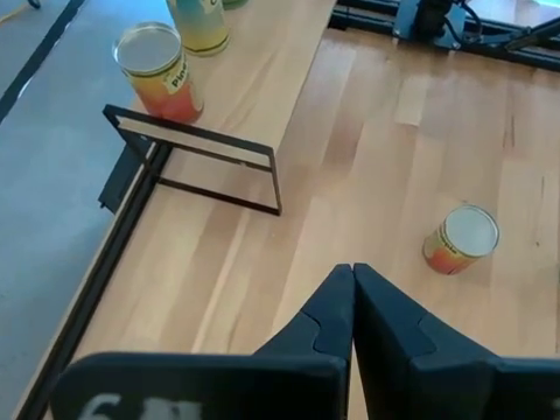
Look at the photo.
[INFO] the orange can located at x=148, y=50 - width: 60 mm
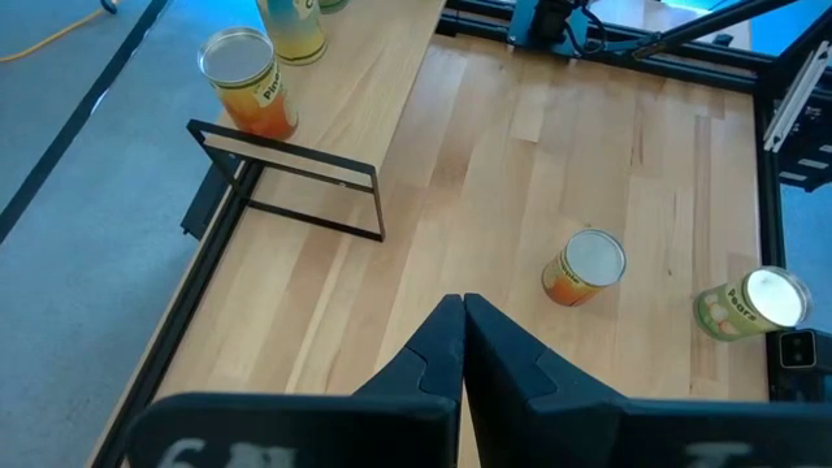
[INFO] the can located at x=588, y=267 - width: 58 mm
